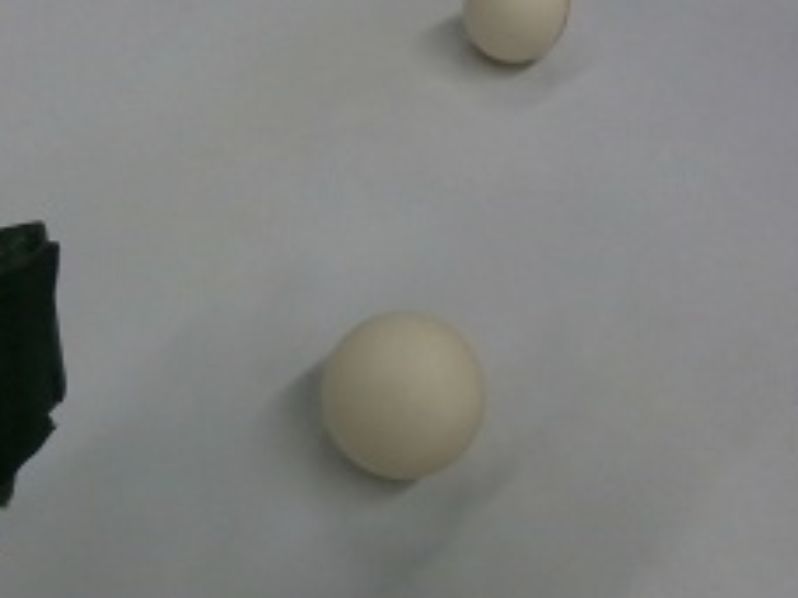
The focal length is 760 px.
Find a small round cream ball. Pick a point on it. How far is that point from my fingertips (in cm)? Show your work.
Where the fingertips would meet: at (425, 278), depth ≈ 11.4 cm
Small round cream ball: at (404, 396), depth ≈ 17.0 cm
Ahead = object depth - fingertip depth = 17.0 - 11.4 = 5.6 cm
Right of the fingertips ≈ 0.0 cm
Down from the fingertips ≈ 3.0 cm
Total distance = sqrt(ahead^2 + right^2 + down^2) = sqrt(5.6^2 + 0.0^2 + 3.0^2) = 6.4 cm
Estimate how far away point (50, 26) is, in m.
0.30
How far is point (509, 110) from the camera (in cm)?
28.4
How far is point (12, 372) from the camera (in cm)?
7.6
